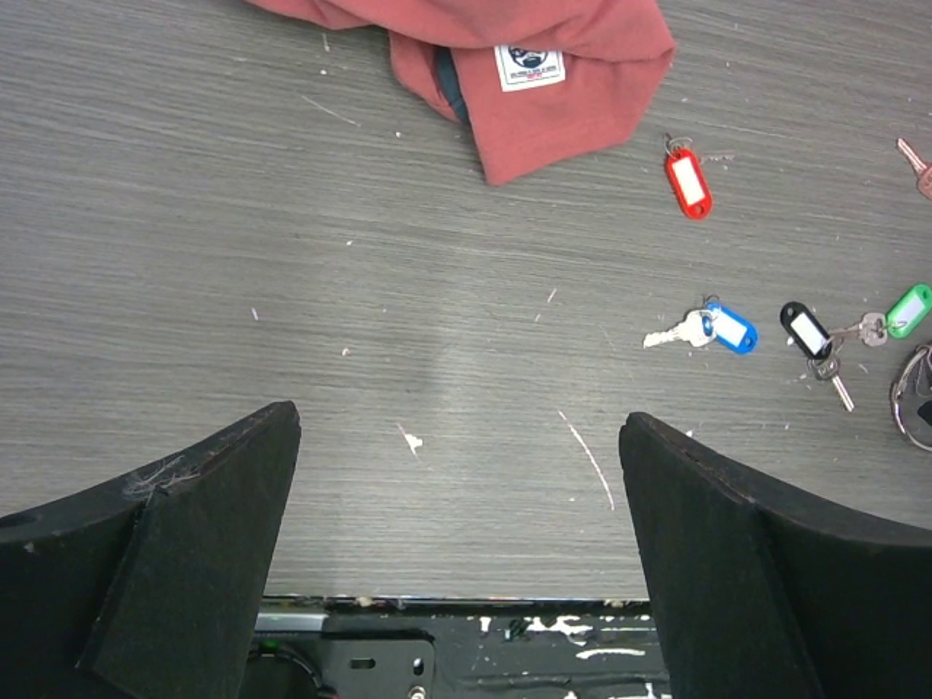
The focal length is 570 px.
To find the green-tagged key at pixel (910, 309) in the image after spotting the blue-tagged key at pixel (736, 334), should I look left or right?
Answer:
Right.
Suppose a light puff of air blows the green-tagged key at pixel (910, 309) slightly toward the camera's right. Do the green-tagged key at pixel (910, 309) and the blue-tagged key at pixel (736, 334) end up closer together or further apart?
Answer:
Further apart.
Turning the camera which way, right or left, would succeed in moving the red-tagged key at pixel (685, 171) toward the centre of the frame?
Answer:
Right.
Of two statements, 'the red-tagged key at pixel (685, 171) is left of the centre' and 'the red-tagged key at pixel (685, 171) is right of the centre', which is false, the second or the first?
Answer:
The first.
